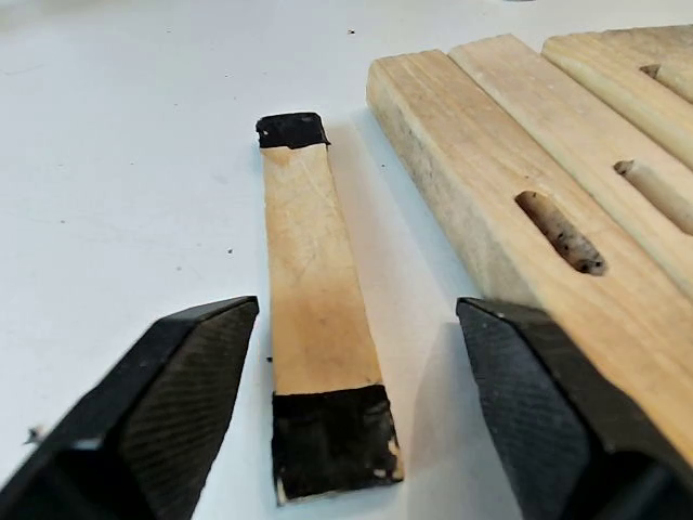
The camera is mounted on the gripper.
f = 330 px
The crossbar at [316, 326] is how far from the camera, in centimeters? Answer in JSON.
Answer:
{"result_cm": 8.7}
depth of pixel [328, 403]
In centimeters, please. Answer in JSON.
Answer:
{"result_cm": 7.5}
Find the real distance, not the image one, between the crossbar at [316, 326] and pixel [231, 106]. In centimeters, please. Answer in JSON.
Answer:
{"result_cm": 12.5}
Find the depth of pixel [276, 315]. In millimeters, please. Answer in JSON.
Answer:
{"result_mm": 89}
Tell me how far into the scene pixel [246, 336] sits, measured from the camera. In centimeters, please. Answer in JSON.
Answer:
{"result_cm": 8.5}
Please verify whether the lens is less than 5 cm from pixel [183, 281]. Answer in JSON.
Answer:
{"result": false}
